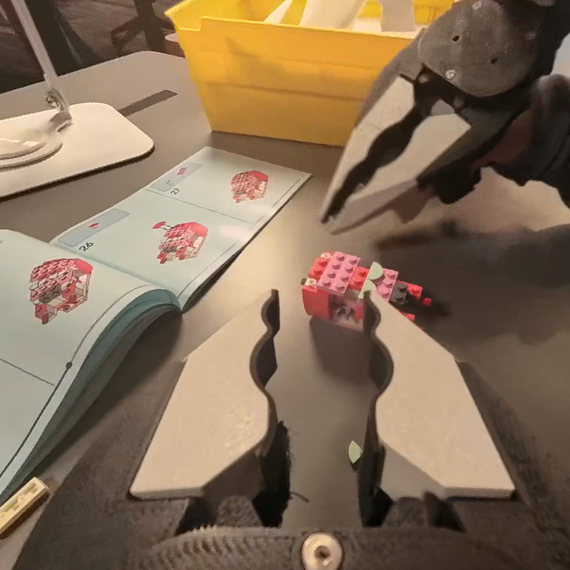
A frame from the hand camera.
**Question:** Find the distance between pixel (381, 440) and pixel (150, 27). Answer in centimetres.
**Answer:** 275.1 centimetres

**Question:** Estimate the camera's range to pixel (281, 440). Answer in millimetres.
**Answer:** 162 millimetres

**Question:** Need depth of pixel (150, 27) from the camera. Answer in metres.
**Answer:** 2.256 metres

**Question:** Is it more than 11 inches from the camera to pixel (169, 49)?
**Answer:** Yes

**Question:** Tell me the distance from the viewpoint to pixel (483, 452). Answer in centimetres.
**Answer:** 6.1 centimetres

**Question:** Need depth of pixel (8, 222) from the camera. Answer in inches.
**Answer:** 12.1 inches

